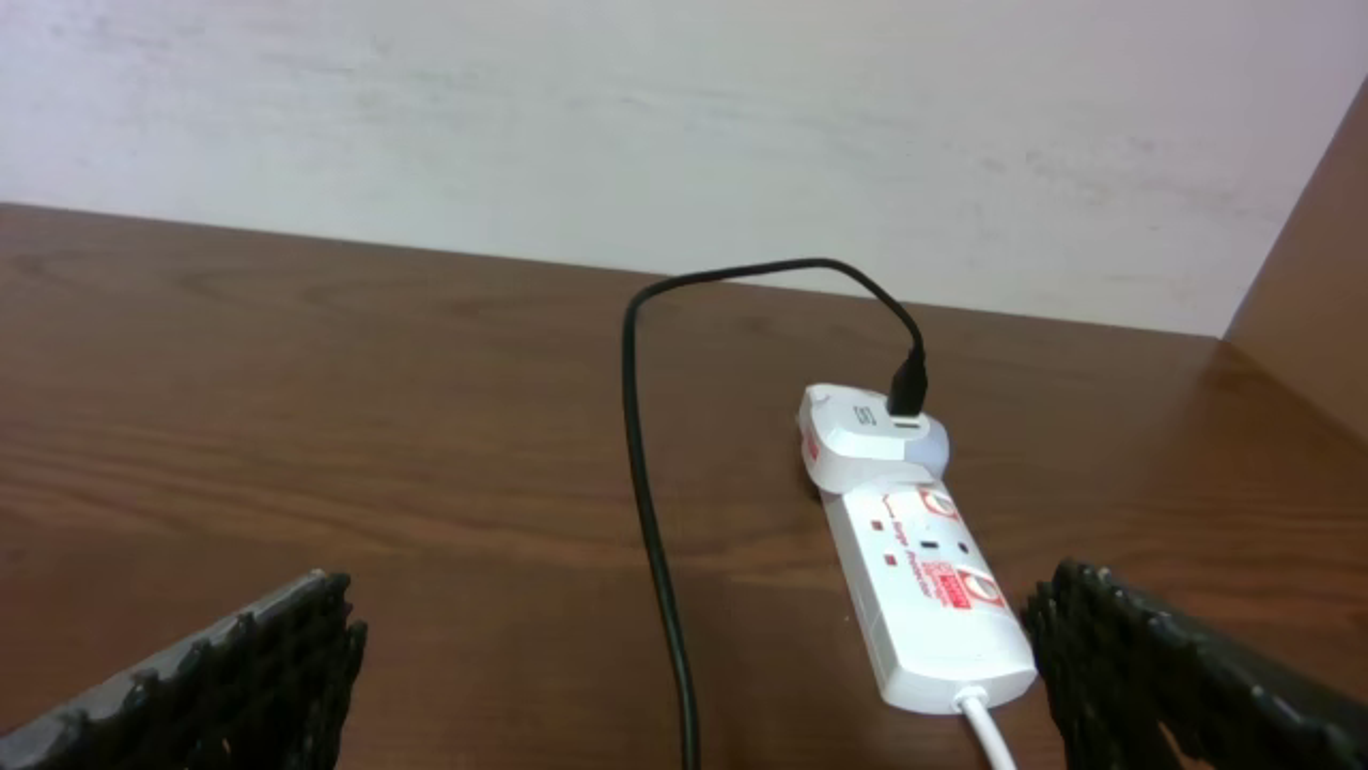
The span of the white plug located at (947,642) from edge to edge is 0.062 m.
